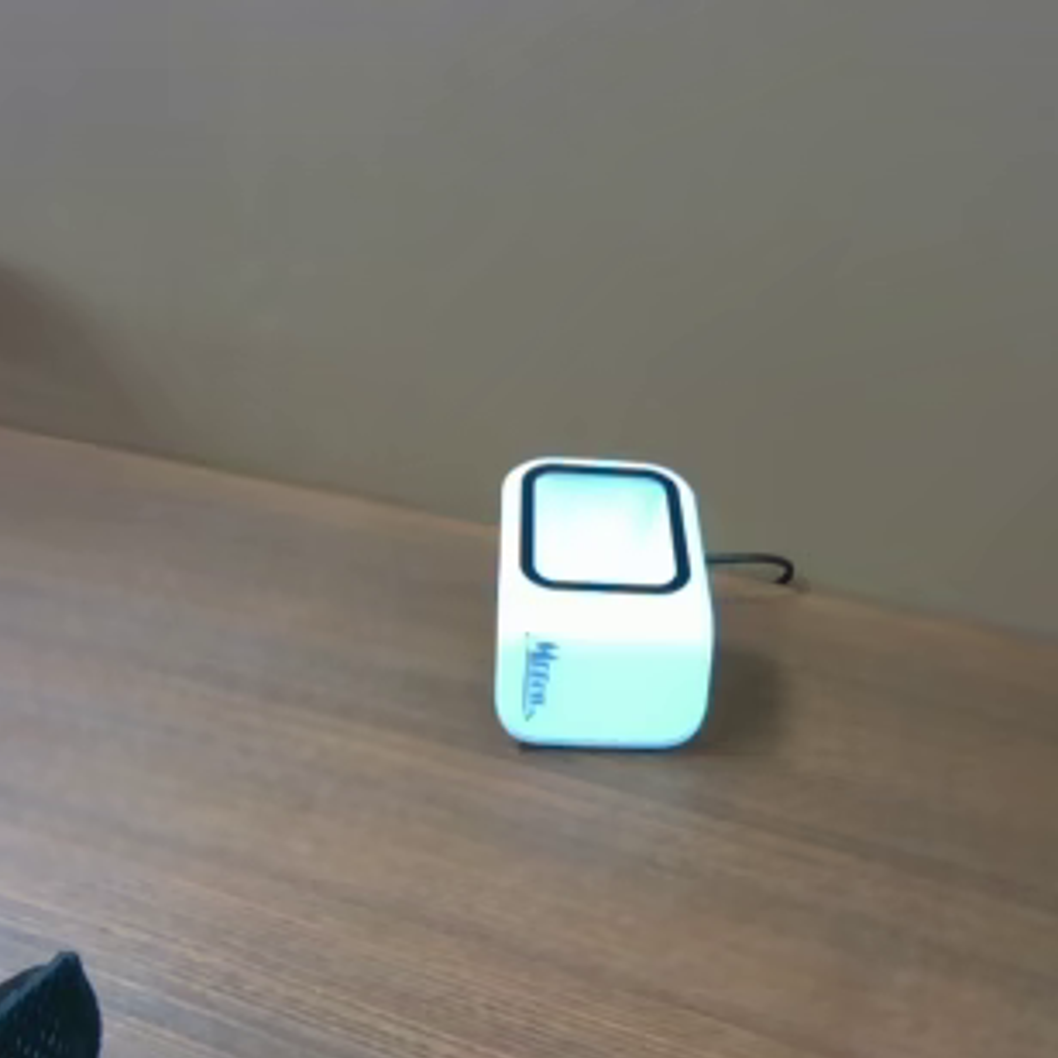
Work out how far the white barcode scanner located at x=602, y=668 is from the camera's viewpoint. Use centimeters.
45.6

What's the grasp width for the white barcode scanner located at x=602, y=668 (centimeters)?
8.7

